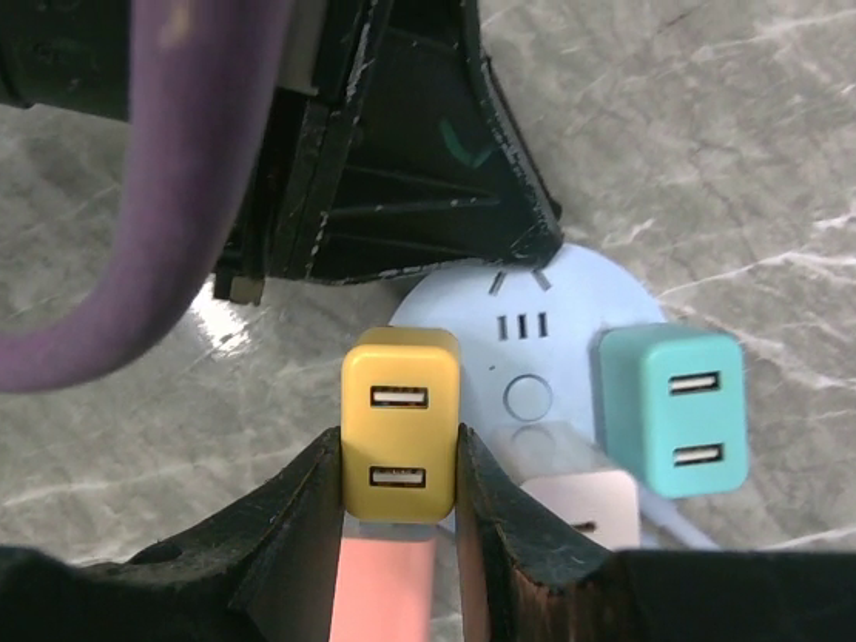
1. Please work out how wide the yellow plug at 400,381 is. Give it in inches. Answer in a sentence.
For the yellow plug at 400,381, the width is 1.0in.
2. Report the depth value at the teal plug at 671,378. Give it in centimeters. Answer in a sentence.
Relative to the camera, the teal plug at 671,378 sits at a depth of 14.7cm.
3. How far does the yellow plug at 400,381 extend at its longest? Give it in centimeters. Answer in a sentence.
The longest side of the yellow plug at 400,381 is approximately 4.4cm.
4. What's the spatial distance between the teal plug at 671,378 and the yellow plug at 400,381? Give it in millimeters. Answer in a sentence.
The distance of the teal plug at 671,378 from the yellow plug at 400,381 is about 68mm.
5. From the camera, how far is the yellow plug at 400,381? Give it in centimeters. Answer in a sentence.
The yellow plug at 400,381 sits 13.0cm from the camera.
